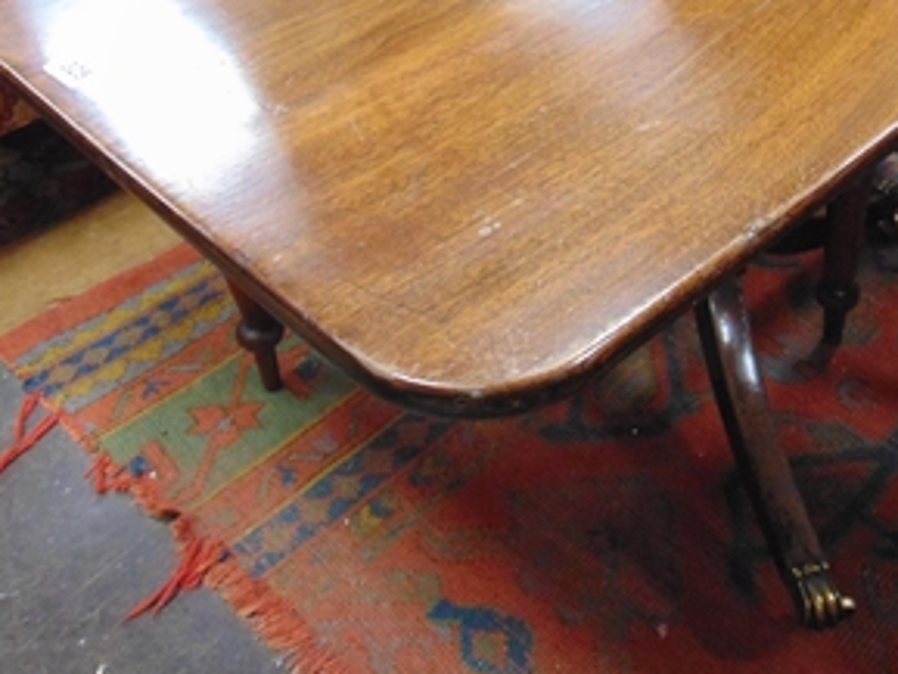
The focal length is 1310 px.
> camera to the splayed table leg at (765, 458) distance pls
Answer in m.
1.520 m.
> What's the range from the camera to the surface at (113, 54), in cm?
105.2 cm.
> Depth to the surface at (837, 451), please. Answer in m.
1.740 m.
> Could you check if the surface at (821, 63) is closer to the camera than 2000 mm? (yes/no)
Yes.
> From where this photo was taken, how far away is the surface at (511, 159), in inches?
37.3 in.
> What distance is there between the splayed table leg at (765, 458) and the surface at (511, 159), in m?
0.715 m.
